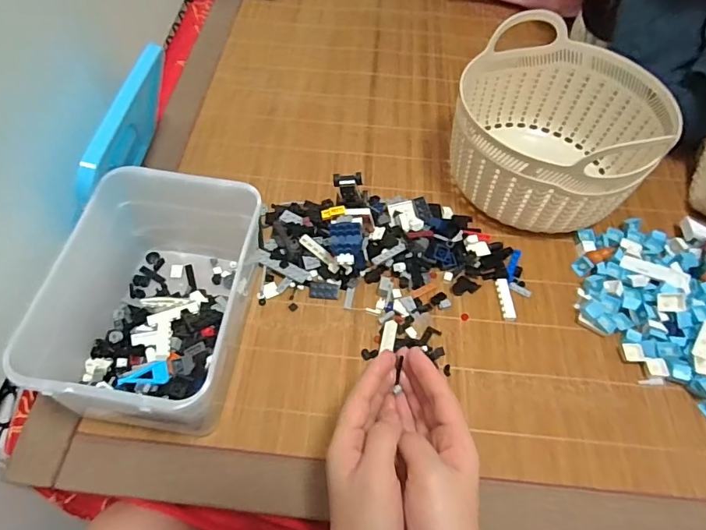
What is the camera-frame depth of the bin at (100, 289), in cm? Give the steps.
Opposite edges: (163, 169), (103, 420)
Real span across the line of sight: about 23.7 cm
Apparent span = sqrt((163 - 103)^2 + (420 - 169)^2) = 258 px
Focal length: about 480 px
Distance = focal length * real span / apparent span = 480 * 23.7 / 258 = 44.1 cm
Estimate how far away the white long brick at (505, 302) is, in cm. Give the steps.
Opposite edges: (500, 278), (511, 321)
Real span across the line of sight: about 4.6 cm
Apparent span = sqrt((511 - 500)^2 + (321 - 278)^2) = 44 px
Distance = focal length * real span / apparent span = 480 * 4.6 / 44 = 50.2 cm
